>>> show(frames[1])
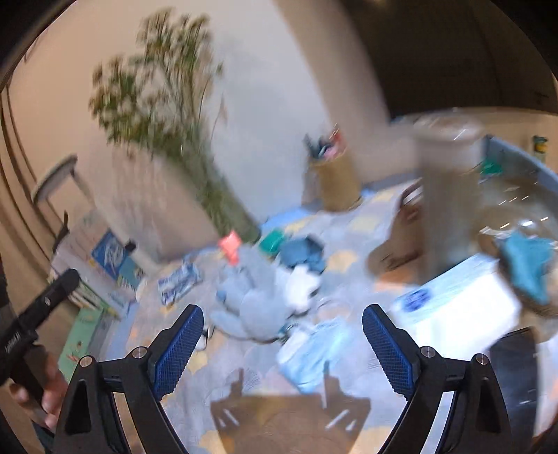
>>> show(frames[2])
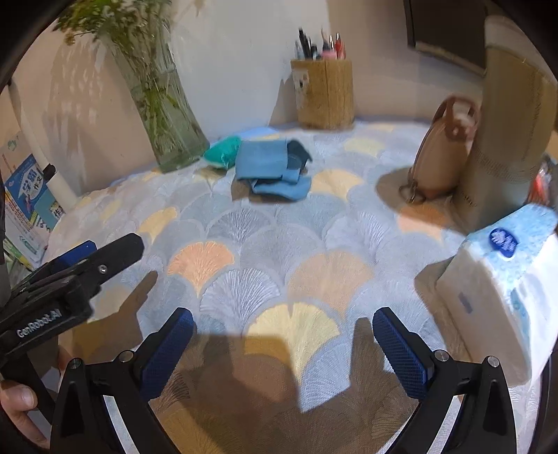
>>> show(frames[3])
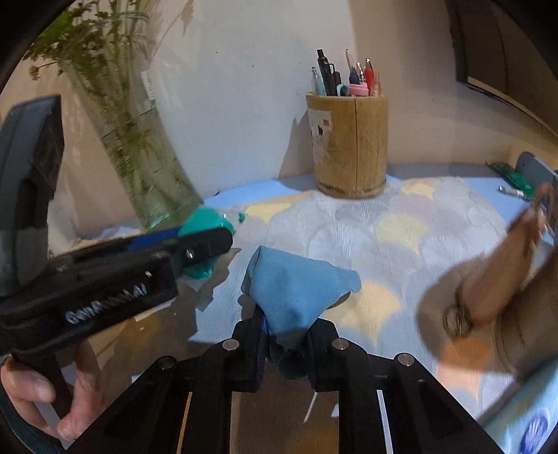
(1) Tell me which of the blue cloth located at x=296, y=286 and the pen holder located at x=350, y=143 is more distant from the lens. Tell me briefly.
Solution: the pen holder
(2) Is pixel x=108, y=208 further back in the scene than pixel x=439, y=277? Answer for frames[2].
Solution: yes
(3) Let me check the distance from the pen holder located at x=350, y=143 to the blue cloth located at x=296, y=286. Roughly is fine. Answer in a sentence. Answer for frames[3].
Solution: That's roughly 6 inches.
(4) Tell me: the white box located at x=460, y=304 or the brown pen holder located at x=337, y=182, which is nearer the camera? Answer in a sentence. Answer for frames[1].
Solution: It's the white box.
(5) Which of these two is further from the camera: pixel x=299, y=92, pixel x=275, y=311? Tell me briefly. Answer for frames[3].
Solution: Farther: pixel x=299, y=92
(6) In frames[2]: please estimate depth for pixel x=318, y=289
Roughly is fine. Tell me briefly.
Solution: Roughly 5 inches from the viewpoint.
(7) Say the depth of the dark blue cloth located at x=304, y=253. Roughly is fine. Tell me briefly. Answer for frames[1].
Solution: About 13 inches from the camera.
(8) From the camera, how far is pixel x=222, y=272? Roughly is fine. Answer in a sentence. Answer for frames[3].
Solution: Its depth is about 7 inches.
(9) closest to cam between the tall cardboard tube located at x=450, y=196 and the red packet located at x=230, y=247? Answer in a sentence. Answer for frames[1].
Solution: That would be the tall cardboard tube.
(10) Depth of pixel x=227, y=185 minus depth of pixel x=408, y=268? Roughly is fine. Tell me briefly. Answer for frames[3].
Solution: 6 inches.
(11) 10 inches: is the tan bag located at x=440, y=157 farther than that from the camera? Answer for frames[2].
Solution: no
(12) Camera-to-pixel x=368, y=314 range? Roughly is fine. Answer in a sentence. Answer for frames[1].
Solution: I'd estimate 4 inches.
